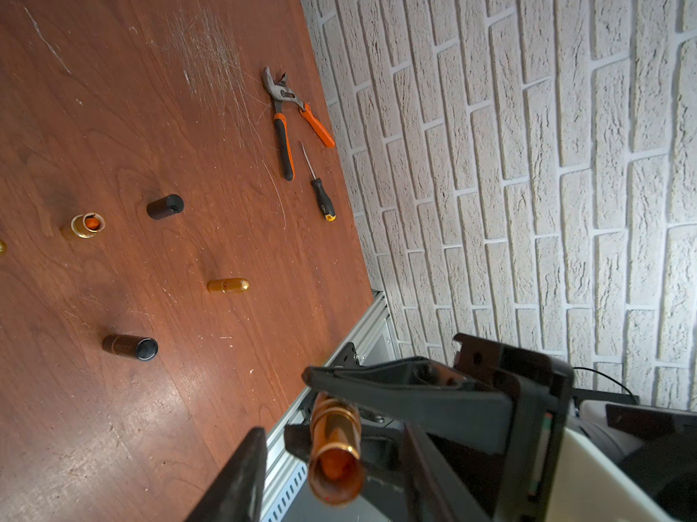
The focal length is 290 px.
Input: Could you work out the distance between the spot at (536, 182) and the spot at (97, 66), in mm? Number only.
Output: 696
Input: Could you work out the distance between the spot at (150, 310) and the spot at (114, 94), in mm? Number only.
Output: 231
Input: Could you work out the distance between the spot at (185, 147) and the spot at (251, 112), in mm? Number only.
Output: 142
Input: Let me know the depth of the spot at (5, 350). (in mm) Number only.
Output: 238
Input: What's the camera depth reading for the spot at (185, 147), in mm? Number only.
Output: 385
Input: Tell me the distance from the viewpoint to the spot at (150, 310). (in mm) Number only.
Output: 336
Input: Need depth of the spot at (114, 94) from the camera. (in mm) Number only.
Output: 321
